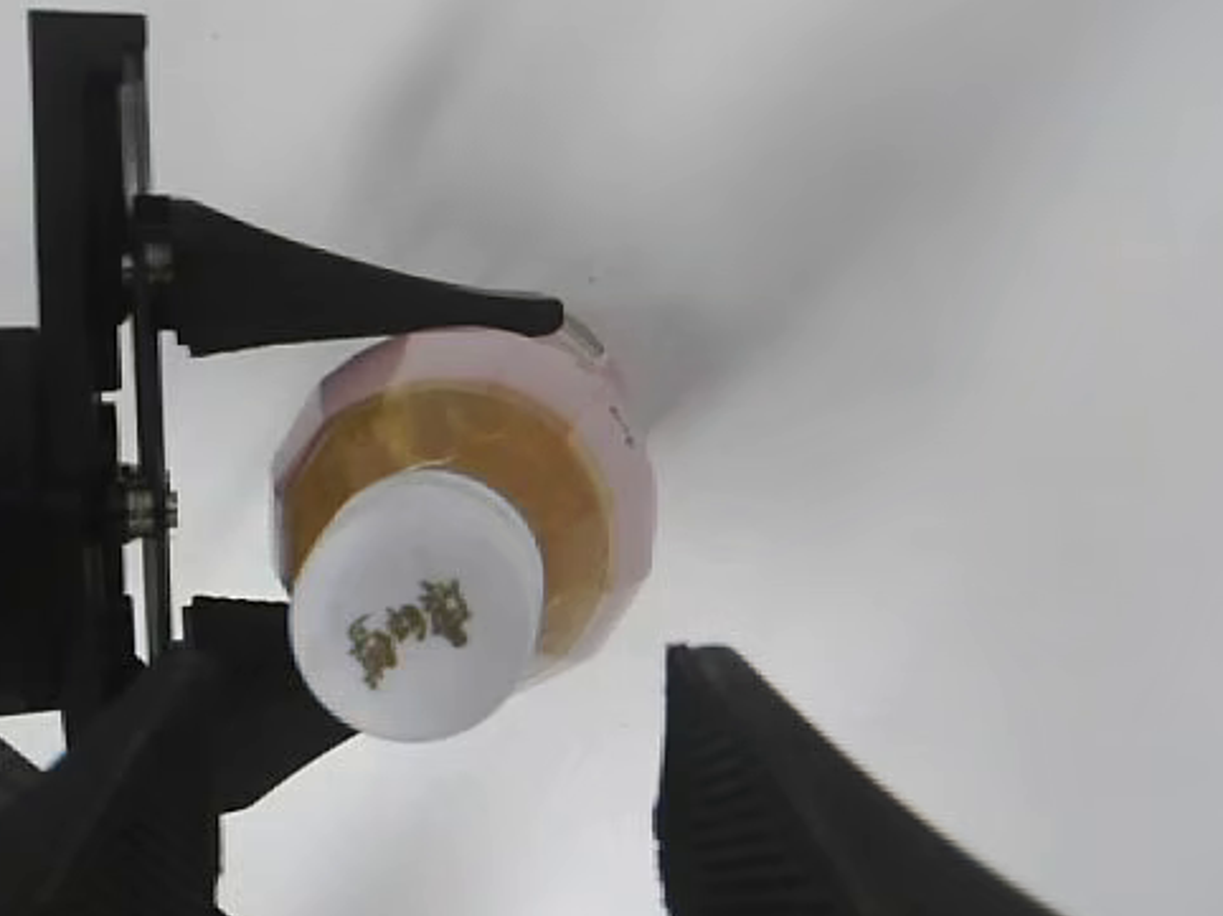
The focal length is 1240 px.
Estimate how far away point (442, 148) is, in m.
0.355
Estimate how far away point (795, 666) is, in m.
0.346
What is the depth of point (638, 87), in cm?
34.2
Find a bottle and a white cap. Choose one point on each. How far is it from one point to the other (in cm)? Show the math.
Bottle: pixel (460, 478), depth ≈ 17.1 cm
White cap: pixel (414, 610), depth ≈ 15.8 cm
Difference in the image plane ≈ 1.8 cm
Depth difference = 17.1 - 15.8 = 1.3 cm
Total distance = sqrt(difference in the image plane^2 + depth difference^2) = sqrt(1.8^2 + 1.3^2) = 2.2 cm
